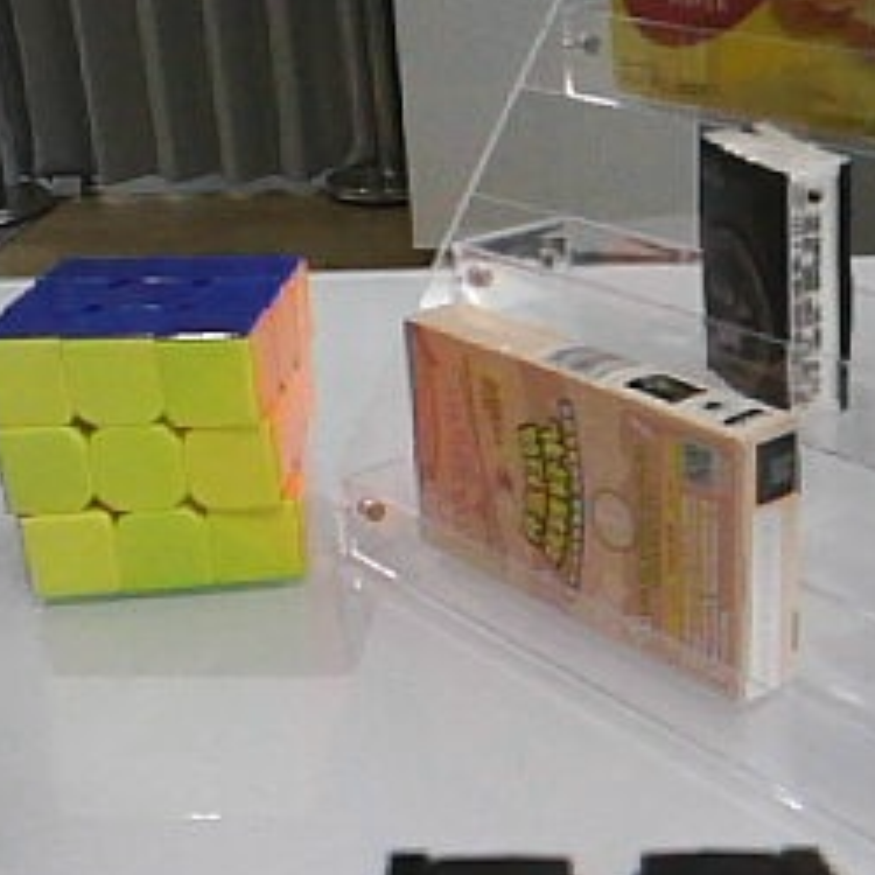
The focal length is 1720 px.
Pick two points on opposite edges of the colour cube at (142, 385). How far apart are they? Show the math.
Physical size ≈ 11.4 cm
Edge pixels: (139, 262), (149, 590)
Size in pixels = sqrt((149 - 139)^2 + (590 - 262)^2) = 328 px
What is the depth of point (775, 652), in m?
0.491
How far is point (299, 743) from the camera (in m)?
0.488
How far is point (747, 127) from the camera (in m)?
0.511
